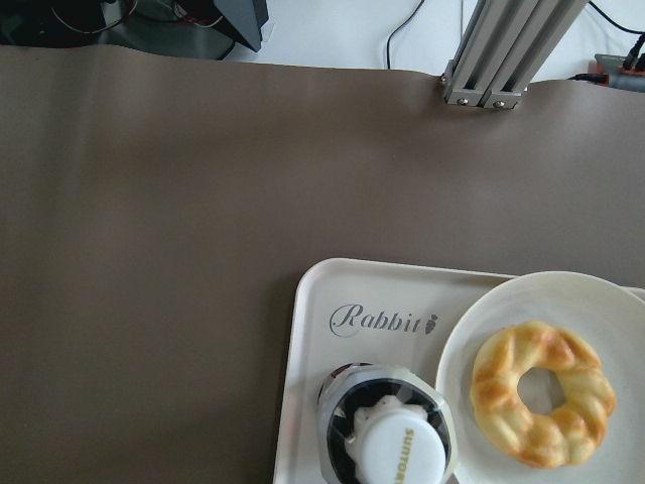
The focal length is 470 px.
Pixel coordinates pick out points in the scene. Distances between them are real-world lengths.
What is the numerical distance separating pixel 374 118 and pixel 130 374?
0.30 m

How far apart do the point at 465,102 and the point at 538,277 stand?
16.8 cm

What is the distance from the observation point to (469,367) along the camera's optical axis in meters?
0.36

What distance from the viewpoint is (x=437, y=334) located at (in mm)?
378

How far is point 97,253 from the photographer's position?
15.72 inches

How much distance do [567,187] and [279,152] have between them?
25.6 centimetres

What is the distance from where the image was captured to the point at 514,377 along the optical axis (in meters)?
0.34

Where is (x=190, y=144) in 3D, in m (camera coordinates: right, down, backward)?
(-0.120, -0.087, -0.423)

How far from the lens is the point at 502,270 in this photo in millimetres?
390

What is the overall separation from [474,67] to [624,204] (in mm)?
179

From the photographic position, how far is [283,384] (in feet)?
1.22

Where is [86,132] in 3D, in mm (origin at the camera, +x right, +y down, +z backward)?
(-218, -99, -426)

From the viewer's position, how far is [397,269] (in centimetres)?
38.7

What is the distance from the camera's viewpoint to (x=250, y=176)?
0.41 m

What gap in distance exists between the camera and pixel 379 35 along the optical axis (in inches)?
22.63

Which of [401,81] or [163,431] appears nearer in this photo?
[163,431]

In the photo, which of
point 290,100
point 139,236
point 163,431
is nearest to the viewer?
point 163,431

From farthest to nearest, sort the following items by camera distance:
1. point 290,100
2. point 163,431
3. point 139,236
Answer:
1. point 290,100
2. point 139,236
3. point 163,431

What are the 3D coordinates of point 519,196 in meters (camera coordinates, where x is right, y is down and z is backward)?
(0.171, -0.039, -0.407)

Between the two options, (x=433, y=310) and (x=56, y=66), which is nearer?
(x=433, y=310)

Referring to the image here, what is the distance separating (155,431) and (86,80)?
322 millimetres

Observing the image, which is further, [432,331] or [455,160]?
[455,160]

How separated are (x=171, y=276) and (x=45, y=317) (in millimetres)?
108
